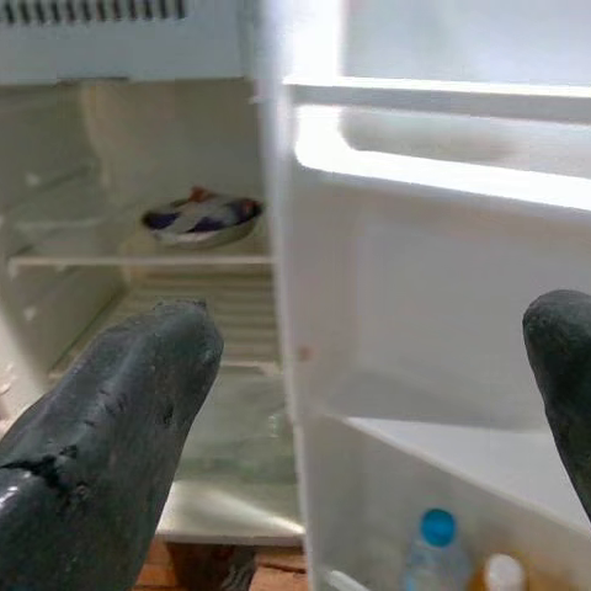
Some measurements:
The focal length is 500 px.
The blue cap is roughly 3 centimetres across.
